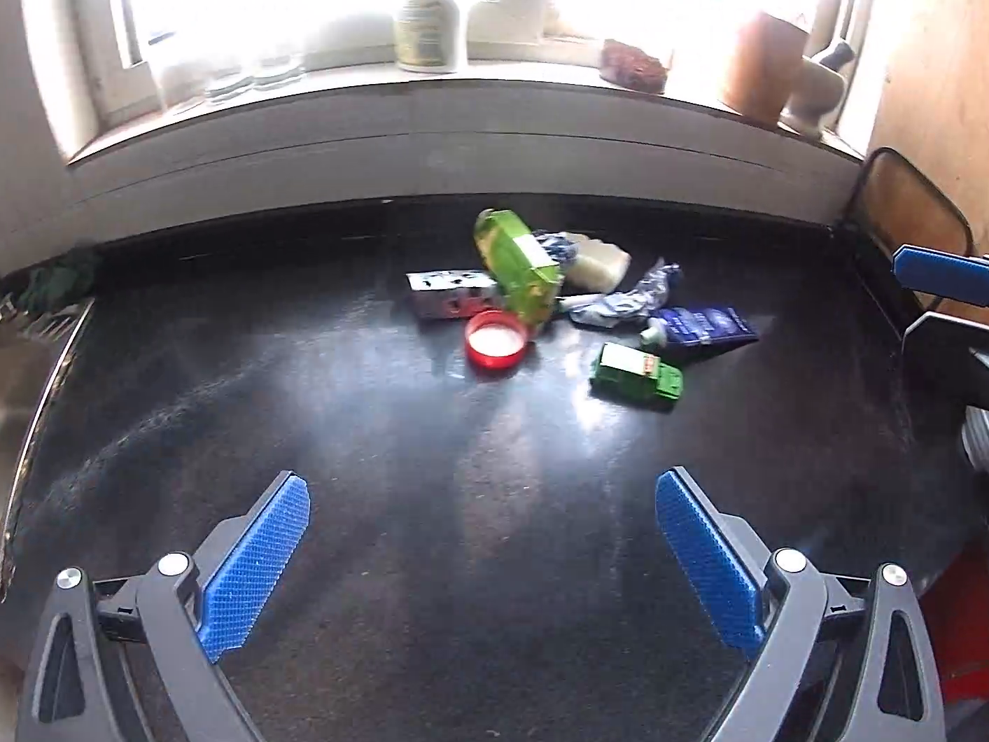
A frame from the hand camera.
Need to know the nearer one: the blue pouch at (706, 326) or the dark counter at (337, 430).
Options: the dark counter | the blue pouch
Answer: the dark counter
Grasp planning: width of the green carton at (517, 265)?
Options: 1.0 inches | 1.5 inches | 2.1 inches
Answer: 2.1 inches
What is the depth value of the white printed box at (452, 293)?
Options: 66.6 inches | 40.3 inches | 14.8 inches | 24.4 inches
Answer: 14.8 inches
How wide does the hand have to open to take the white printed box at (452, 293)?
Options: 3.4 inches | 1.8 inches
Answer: 1.8 inches
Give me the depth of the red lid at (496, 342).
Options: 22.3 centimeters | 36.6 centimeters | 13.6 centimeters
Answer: 36.6 centimeters
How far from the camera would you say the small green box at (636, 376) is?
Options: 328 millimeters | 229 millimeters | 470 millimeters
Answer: 328 millimeters
